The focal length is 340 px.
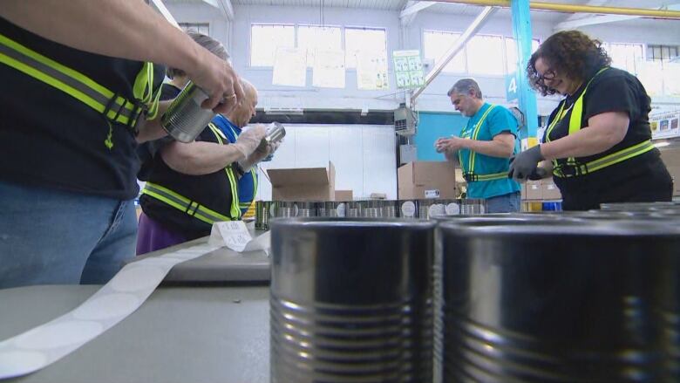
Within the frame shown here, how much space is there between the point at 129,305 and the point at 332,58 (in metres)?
3.45

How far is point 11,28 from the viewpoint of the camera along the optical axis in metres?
0.46

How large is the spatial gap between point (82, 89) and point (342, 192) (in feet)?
8.66

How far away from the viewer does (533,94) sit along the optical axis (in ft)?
8.36

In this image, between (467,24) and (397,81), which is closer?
(397,81)

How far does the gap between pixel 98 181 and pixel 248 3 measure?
574 cm

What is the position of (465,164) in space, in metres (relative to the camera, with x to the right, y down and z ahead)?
(0.72, -0.15, 1.95)

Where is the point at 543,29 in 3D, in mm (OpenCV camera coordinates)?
(3601, -2868, 6012)

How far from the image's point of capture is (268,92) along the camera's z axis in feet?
17.3

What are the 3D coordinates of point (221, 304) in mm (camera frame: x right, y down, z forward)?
(-148, 141, 427)

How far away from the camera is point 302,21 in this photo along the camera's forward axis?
5.42 meters

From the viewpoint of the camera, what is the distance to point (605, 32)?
598 centimetres

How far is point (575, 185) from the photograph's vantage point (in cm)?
126

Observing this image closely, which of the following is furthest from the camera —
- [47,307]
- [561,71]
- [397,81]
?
[397,81]

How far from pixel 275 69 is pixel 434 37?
369 centimetres

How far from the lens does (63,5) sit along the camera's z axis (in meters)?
0.40

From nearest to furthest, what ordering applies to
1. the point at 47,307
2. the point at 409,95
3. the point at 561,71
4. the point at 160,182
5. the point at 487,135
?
the point at 47,307 → the point at 160,182 → the point at 561,71 → the point at 487,135 → the point at 409,95

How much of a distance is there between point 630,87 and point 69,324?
4.94 ft

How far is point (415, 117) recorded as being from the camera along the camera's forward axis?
5.18 m

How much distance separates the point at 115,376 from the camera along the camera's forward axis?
25 cm

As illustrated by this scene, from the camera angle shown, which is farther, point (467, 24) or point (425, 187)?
point (467, 24)

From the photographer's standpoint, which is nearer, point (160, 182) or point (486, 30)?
point (160, 182)

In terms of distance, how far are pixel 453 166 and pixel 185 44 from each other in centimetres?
192
